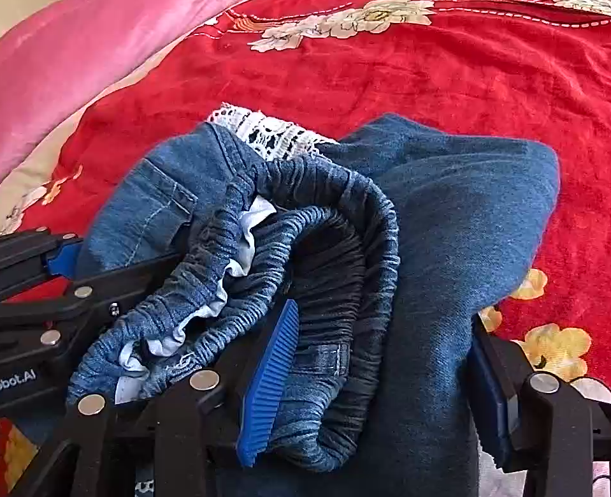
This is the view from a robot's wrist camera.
Going straight from the pants near (433, 214) to the pink quilt near (115, 30) covers 73 cm.
The pink quilt near (115, 30) sits 59 cm from the camera.
In terms of distance to the camera, between the pants near (433, 214) and the point at (581, 70) the larger belongs to the point at (581, 70).
Looking through the camera, the point at (161, 369) is about 11 cm away.
Ranking the point at (178, 84) and the point at (424, 438) by depth, the farther comes out as the point at (178, 84).
The z-distance from the camera to the point at (192, 386) is 8 cm.
The point at (113, 349) has a depth from the camera of 11 cm.
